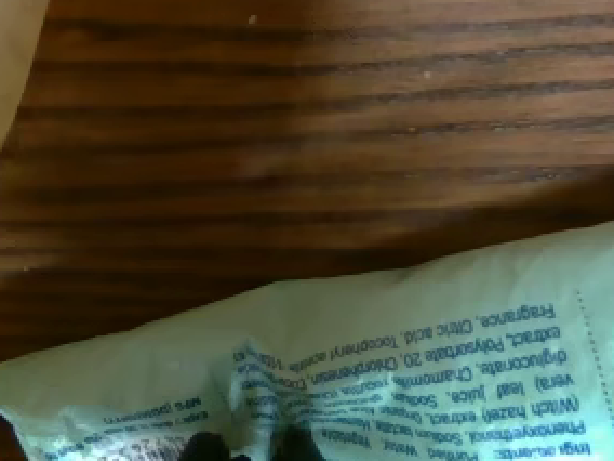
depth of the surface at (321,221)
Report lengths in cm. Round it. about 10 cm
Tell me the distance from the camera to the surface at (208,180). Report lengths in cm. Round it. about 9 cm
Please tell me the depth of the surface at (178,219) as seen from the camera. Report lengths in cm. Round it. about 10 cm
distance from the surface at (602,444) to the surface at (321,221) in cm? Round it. about 4 cm
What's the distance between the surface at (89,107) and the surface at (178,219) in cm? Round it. about 2 cm
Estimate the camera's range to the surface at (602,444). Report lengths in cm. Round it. about 9 cm
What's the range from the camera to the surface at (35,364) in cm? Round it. about 10 cm
